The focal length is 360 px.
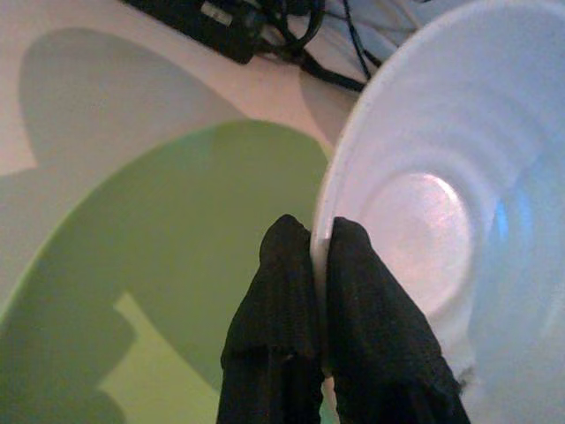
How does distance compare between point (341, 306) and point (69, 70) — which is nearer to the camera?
point (341, 306)

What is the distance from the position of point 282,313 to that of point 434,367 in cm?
2.7

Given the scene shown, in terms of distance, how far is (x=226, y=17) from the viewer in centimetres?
27.3

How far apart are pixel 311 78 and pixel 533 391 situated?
28.9 centimetres

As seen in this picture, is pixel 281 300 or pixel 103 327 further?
pixel 103 327

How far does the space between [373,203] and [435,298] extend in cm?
5.4

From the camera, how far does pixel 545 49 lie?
117mm

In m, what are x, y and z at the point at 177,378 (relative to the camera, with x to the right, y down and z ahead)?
(-0.037, 0.055, 0.119)

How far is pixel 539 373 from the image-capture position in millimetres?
151

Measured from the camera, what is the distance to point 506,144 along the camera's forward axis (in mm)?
147

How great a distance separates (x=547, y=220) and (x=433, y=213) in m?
0.06

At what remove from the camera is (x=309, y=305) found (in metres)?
0.07

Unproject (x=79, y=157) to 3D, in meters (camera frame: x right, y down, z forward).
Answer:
(-0.094, -0.026, 0.157)

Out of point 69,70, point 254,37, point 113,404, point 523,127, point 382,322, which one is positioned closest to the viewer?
point 382,322

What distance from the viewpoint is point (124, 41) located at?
22.9 cm

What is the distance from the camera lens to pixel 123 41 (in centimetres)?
22.8

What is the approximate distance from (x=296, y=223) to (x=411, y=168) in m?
0.07

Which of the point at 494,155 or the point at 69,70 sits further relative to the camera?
the point at 69,70

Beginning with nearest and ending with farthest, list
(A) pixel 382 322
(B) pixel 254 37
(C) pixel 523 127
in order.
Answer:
(A) pixel 382 322
(C) pixel 523 127
(B) pixel 254 37

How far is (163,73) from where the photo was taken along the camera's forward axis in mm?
228

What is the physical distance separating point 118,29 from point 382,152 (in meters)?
0.21

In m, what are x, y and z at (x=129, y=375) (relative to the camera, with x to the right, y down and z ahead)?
(-0.051, 0.052, 0.113)

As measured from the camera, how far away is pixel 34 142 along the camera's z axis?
0.15 metres
